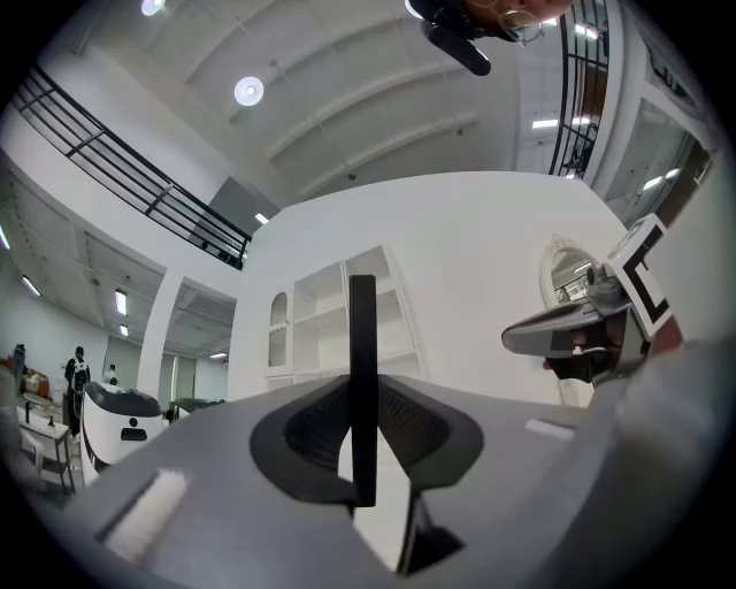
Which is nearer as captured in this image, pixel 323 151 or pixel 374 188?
pixel 374 188

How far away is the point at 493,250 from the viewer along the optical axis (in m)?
0.916

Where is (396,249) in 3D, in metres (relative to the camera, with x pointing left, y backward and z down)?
(-0.224, -1.242, -0.311)

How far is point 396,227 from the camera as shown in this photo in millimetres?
1329

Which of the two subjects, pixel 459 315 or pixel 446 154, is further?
pixel 446 154

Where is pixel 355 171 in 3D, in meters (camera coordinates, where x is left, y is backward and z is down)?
(0.207, -3.317, -2.579)

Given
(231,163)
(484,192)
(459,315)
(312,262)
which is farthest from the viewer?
(231,163)

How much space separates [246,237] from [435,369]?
11.478 ft

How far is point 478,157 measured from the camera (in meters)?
2.489

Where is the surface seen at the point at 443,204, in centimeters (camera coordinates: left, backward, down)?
(-61.4, -122.3, -69.0)

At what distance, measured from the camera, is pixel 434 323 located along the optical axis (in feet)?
3.042

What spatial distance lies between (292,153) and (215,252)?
2.459 meters

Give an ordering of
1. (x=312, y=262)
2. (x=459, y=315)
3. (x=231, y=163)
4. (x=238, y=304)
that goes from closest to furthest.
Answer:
(x=459, y=315), (x=312, y=262), (x=238, y=304), (x=231, y=163)

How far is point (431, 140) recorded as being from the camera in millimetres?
2653

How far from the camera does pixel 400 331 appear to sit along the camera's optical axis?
0.995 metres

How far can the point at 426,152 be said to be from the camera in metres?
2.790

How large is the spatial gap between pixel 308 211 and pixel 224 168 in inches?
103.28

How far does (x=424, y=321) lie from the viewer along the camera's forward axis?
95.6 centimetres

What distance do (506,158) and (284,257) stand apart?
427.0 centimetres

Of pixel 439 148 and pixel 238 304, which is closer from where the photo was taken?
pixel 238 304

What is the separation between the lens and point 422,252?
1.134 metres

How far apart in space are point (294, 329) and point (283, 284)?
858 mm

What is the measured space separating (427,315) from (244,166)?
14.228ft
